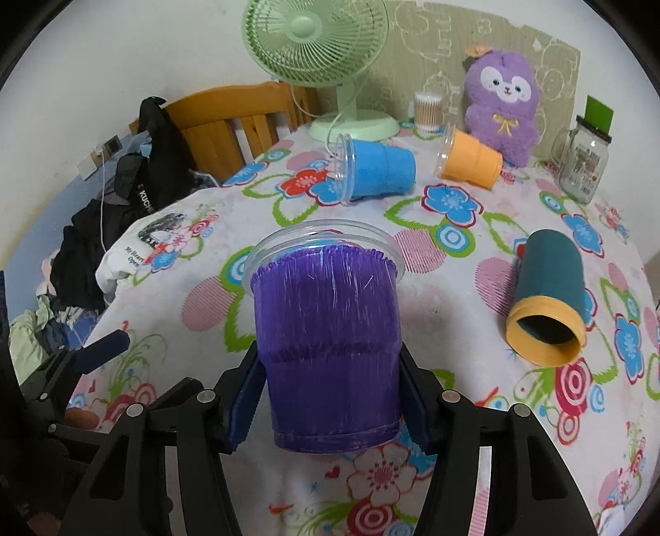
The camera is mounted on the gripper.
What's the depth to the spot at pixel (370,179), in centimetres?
around 24.1 centimetres
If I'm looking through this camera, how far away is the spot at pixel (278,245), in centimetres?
around 9.7 centimetres
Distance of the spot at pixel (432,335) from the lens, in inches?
around 6.8 inches
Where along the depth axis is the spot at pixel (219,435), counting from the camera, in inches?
around 2.5 inches
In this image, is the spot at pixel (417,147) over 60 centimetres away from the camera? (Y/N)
N
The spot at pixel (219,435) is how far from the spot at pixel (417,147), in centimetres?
around 43.8 centimetres
